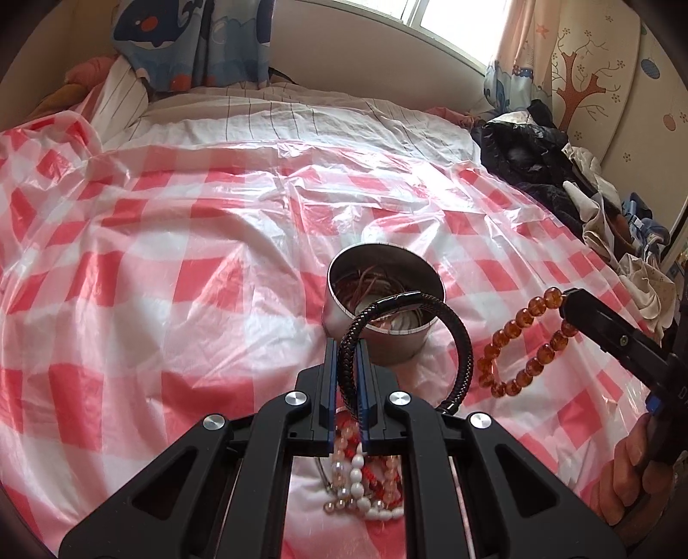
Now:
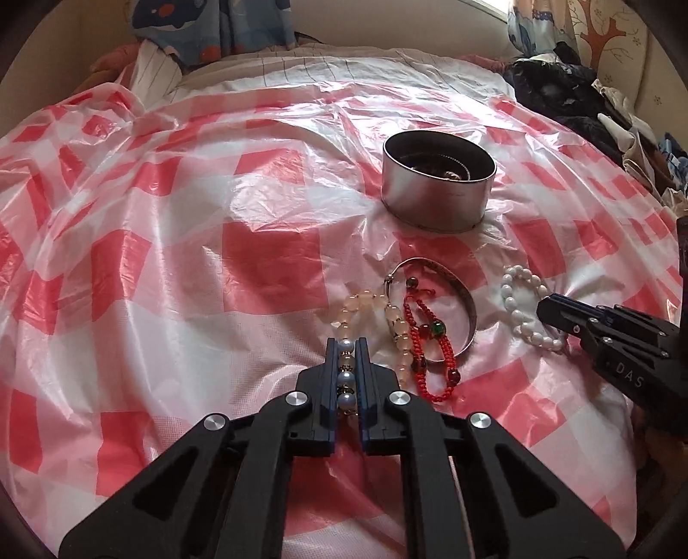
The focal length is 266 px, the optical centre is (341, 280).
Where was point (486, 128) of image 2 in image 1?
[445, 213]
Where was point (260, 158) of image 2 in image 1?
[201, 269]
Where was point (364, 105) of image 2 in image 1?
[319, 183]
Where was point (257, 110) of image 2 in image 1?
[209, 176]
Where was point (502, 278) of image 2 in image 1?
hidden
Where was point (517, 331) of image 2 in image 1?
hidden
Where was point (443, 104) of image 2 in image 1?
[404, 176]
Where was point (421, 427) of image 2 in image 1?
on the gripper
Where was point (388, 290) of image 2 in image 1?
hidden
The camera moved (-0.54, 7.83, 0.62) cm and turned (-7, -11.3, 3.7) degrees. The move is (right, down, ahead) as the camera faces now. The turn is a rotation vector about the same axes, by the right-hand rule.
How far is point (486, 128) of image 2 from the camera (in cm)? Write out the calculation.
Match in image 1: (445, 213)
Lens distortion: too large to triangulate
Depth by eye: about 31.7 cm
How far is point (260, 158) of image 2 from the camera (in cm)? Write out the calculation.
Match in image 1: (201, 269)
Lens distortion: too large to triangulate
Depth by eye: about 20.1 cm
